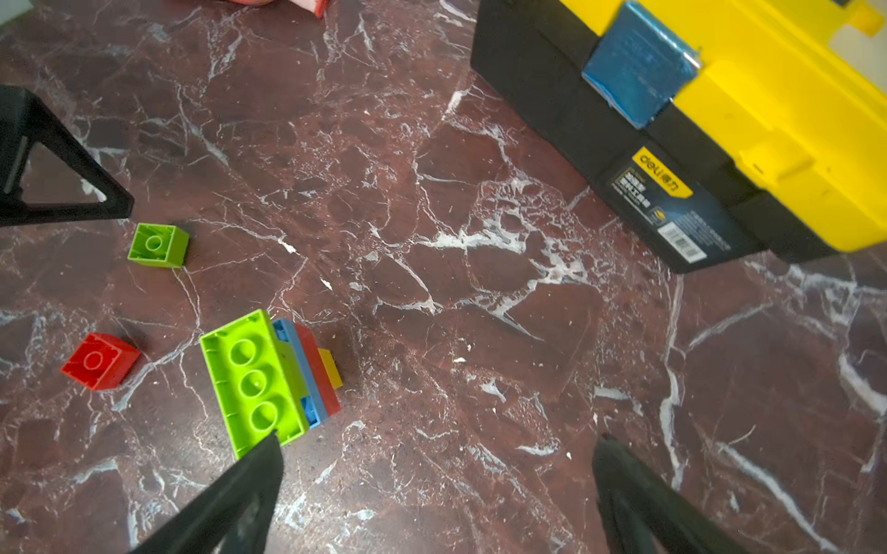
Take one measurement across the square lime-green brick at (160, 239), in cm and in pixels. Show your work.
True size ≈ 3.5 cm
Edges: (153, 266), (164, 225)
Size in pixels = √((164 − 153)² + (266 − 225)²) = 42 px
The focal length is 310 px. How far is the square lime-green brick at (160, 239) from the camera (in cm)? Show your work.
Distance = focal length × true size / size in pixels = 310 × 3.5 / 42 = 25.8 cm
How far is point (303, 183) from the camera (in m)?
0.325
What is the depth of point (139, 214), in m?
0.302
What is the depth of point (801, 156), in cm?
19.0
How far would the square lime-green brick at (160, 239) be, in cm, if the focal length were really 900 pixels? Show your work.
Distance = focal length × true size / size in pixels = 900 × 3.5 / 42 = 75.0 cm
